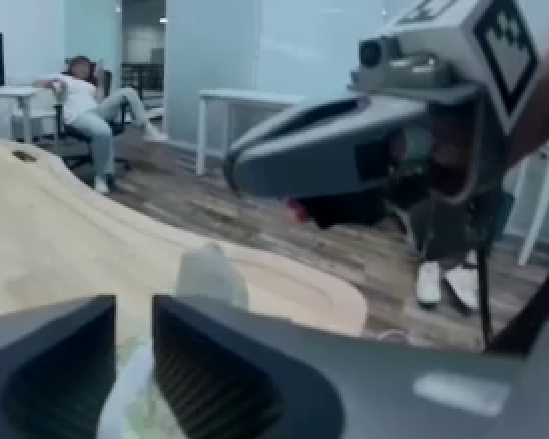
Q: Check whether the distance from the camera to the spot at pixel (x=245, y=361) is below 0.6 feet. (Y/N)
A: Y
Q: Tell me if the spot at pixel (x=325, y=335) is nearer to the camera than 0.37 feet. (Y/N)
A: Y
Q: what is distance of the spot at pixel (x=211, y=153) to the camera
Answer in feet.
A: about 10.5 feet
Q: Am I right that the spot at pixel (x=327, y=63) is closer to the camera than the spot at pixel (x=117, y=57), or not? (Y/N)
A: Y
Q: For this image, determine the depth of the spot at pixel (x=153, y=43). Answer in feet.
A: about 11.6 feet
